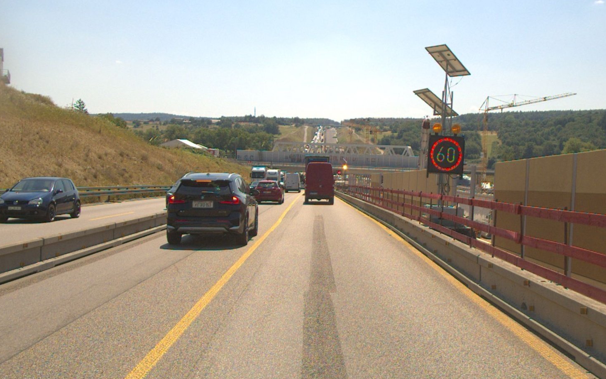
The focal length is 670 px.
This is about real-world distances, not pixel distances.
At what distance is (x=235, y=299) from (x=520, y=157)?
21925mm

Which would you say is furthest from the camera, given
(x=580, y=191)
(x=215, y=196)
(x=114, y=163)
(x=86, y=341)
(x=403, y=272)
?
(x=114, y=163)

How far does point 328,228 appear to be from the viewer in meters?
21.2

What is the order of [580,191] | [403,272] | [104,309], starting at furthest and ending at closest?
[580,191] → [403,272] → [104,309]

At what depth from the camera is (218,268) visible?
11.4m

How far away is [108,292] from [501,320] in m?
5.09

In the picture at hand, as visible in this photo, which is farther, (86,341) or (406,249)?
(406,249)

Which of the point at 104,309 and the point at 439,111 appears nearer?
the point at 104,309

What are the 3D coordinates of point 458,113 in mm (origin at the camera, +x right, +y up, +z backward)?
(6196, 2873, -26438)

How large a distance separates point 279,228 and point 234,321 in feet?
45.2

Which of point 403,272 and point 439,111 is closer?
point 403,272

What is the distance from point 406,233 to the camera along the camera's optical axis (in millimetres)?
18055

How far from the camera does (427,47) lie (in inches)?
1011

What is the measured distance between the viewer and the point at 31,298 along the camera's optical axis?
8442 millimetres

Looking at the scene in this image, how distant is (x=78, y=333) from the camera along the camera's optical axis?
664 cm

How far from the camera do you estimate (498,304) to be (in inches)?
332

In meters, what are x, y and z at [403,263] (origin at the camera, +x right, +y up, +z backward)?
(1.88, -1.32, -12.51)

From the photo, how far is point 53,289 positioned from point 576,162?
17698 mm

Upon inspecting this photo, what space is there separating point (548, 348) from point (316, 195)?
122ft

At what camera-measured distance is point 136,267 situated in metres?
11.5

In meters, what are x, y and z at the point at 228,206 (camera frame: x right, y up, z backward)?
(-1.61, -0.35, -14.59)

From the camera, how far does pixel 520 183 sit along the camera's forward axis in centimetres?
2771

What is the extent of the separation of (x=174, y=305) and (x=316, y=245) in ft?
25.3
